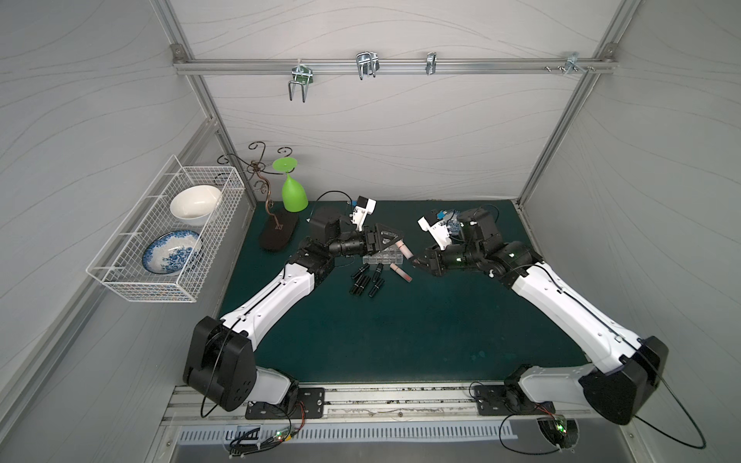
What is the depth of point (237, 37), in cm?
79.2
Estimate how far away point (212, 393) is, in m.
0.418
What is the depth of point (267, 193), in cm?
99.2
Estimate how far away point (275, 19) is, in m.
0.759
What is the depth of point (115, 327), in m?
0.595
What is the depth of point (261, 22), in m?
0.769
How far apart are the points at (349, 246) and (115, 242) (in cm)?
49.2
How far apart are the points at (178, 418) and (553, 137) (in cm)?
144.0
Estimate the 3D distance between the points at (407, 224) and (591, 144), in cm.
68.9
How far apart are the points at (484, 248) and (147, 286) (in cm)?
66.6
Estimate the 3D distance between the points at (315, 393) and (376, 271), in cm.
41.1
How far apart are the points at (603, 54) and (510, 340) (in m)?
0.879
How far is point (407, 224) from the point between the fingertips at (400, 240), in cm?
6.4
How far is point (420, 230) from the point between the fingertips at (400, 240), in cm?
7.0
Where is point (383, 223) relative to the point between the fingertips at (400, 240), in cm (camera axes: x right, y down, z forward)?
-4.3, -4.2, -5.2
